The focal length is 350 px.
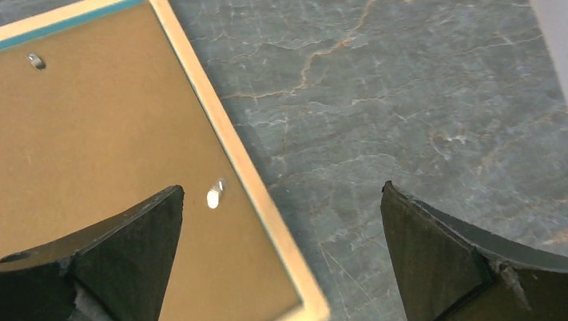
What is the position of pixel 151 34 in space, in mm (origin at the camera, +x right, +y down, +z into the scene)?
(-124, -118, 321)

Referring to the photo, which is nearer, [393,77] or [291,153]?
[291,153]

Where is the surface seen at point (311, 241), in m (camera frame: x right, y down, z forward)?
(0.022, 0.067, 0.285)

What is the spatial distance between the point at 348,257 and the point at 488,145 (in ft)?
0.582

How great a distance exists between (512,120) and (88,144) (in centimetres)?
39.5

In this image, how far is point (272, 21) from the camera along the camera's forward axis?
34.5cm

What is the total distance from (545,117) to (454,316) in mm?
352

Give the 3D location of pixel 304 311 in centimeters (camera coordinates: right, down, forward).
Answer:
(1.6, 11.7, 26.8)

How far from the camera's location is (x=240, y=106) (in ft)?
1.030

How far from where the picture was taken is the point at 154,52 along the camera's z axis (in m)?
0.316

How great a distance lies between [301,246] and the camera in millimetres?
283

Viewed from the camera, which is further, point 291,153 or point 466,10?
point 466,10

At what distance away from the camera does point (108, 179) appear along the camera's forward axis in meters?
0.280

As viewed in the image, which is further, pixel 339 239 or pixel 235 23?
pixel 235 23

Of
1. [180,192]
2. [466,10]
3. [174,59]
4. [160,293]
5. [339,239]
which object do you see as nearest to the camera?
[160,293]

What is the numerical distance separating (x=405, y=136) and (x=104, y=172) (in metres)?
0.266

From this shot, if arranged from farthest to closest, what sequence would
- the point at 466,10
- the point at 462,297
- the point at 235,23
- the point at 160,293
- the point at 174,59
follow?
the point at 466,10
the point at 235,23
the point at 174,59
the point at 160,293
the point at 462,297

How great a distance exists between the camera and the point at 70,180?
0.275m

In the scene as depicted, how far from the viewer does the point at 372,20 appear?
35.9 cm

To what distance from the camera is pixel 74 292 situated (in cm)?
7.3

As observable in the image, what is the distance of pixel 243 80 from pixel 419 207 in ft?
0.796

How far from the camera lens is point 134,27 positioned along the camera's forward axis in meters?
0.321

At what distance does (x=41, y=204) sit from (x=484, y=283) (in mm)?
302
